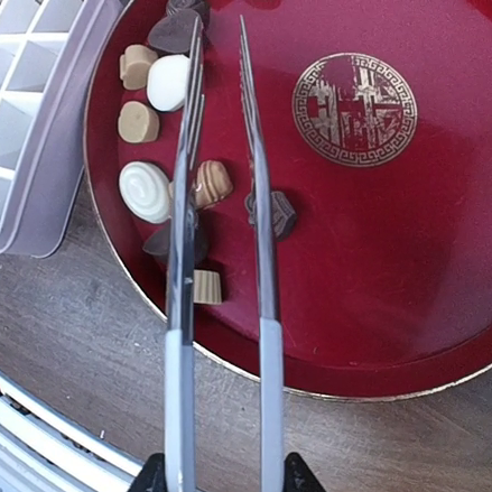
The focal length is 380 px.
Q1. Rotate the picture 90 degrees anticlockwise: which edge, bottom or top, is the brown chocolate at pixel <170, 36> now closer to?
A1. Bottom

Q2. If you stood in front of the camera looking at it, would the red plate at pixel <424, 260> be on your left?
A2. Yes

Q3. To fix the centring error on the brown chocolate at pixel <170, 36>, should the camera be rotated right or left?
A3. Left

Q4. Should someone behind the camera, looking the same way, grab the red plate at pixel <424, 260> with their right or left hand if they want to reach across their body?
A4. Left

